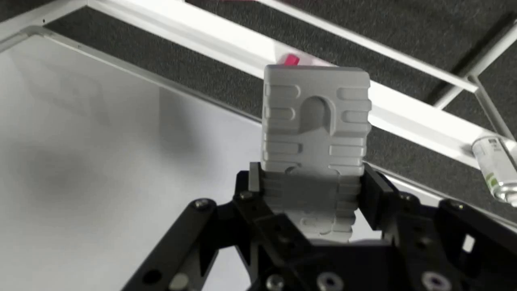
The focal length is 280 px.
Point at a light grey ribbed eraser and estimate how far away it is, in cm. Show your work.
Pixel: (316, 126)
Edges: (262, 151), (364, 155)
Apparent size = √((364 - 262)² + (155 - 151)²) = 102 px
True size ≈ 5.5 cm
Depth = focal length · true size / apparent size = 280 · 5.5 / 102 = 15.1 cm
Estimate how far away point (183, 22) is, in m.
0.687
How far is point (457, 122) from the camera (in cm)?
71.7
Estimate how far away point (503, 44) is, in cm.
104.0
